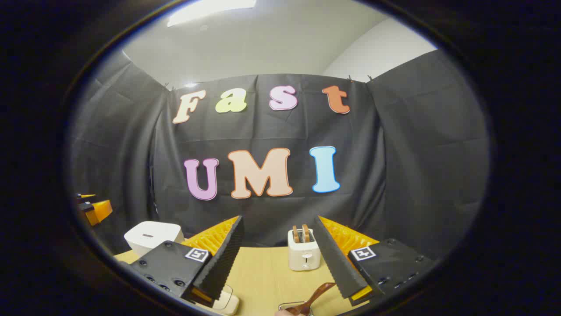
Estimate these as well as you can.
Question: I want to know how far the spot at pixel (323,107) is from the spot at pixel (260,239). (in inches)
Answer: 42.6

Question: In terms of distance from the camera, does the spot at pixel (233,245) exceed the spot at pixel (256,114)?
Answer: No

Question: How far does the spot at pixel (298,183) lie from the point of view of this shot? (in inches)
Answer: 32.0

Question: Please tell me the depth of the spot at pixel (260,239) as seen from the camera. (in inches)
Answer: 30.0

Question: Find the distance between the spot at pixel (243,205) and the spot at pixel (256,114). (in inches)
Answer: 25.7

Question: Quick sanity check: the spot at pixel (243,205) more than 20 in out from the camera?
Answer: Yes

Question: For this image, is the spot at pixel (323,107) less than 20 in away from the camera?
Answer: No

